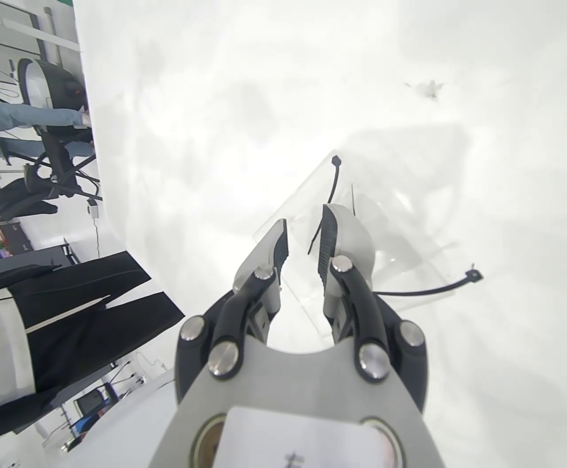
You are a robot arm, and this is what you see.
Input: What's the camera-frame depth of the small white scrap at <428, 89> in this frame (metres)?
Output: 0.114 metres.
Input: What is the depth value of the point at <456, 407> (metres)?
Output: 0.147 metres.
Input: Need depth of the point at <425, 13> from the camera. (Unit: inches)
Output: 4.2 inches.
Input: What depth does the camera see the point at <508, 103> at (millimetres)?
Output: 99 millimetres.
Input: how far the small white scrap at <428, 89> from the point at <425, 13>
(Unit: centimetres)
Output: 3.9 centimetres.
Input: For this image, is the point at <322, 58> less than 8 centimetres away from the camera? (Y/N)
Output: N.
